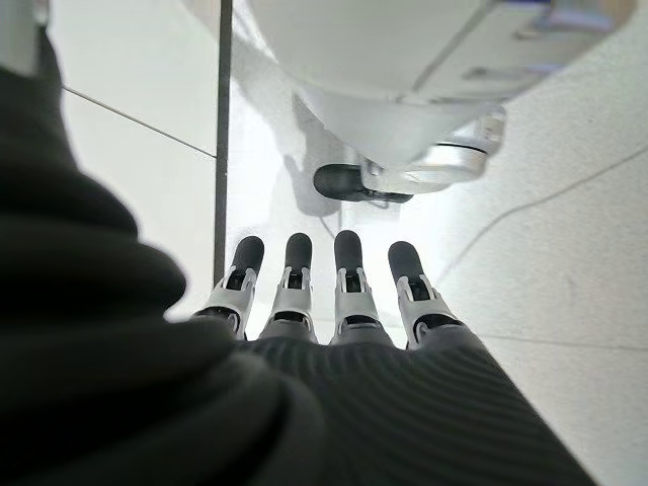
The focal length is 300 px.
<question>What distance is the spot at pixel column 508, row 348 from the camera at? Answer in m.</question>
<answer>approx. 0.535 m</answer>
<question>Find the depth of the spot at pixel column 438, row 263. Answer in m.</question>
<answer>approx. 0.555 m</answer>
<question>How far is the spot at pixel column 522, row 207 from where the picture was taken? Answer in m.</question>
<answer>approx. 0.520 m</answer>
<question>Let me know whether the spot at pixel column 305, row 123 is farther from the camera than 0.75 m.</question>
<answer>no</answer>
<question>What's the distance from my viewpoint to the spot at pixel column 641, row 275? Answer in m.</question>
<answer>approx. 0.482 m</answer>
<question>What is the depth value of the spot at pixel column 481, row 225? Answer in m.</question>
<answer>approx. 0.536 m</answer>
